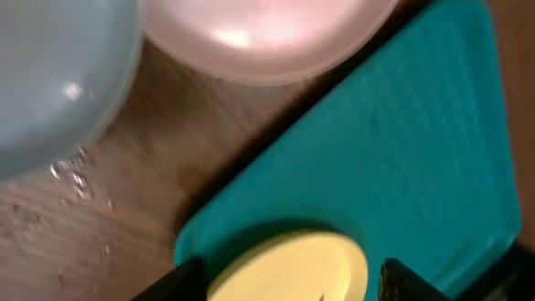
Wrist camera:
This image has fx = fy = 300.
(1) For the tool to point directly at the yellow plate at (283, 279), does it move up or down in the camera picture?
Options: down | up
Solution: down
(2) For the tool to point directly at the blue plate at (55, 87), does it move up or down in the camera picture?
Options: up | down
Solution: up
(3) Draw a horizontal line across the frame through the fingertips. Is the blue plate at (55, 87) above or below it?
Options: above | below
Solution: above
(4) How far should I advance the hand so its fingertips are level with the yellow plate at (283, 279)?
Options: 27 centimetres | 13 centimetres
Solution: 13 centimetres
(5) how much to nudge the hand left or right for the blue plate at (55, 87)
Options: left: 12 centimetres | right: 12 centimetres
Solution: left: 12 centimetres
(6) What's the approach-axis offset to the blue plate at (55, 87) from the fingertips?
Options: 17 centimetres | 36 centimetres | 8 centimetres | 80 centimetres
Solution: 8 centimetres
